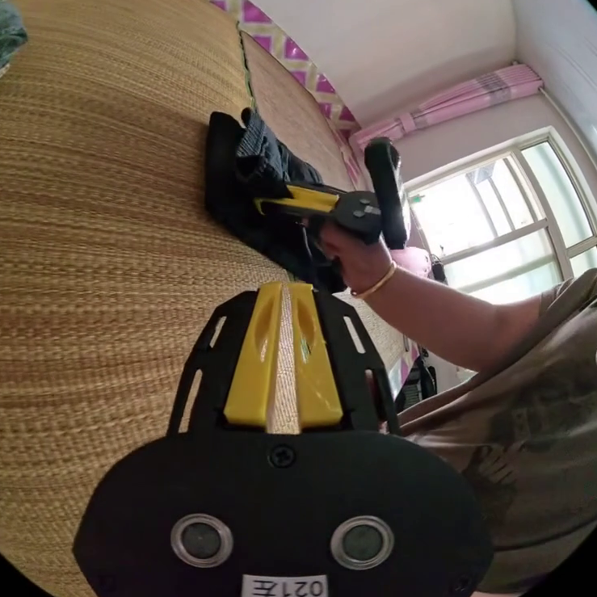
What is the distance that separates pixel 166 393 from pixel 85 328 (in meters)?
0.094

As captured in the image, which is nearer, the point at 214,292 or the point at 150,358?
the point at 150,358

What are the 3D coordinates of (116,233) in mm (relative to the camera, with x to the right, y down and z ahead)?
(-176, -60, 171)

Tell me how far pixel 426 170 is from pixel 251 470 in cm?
200.5

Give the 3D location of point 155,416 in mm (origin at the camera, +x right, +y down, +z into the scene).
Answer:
(-126, 109, 166)

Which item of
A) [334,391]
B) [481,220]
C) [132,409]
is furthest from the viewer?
[481,220]

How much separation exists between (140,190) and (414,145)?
200.7cm

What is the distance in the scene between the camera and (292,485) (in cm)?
4.3

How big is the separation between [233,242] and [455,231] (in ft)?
6.113

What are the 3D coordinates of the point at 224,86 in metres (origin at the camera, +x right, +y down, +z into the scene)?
(-0.179, -0.519, 0.387)

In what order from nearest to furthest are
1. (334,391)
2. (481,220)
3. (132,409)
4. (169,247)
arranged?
(334,391) → (132,409) → (169,247) → (481,220)

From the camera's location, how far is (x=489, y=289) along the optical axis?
54.61 inches

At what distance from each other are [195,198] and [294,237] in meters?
0.170

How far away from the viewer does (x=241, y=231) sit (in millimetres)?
303

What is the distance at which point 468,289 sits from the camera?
147.8 cm

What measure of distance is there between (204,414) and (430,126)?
2206mm

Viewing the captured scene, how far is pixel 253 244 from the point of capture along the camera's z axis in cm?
32.8

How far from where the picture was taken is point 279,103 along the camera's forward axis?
66.9 cm

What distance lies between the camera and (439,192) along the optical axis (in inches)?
60.80

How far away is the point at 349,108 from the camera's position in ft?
4.687

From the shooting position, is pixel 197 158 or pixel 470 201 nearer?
pixel 197 158

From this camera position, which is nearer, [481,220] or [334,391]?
[334,391]

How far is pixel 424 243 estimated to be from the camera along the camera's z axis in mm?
1579
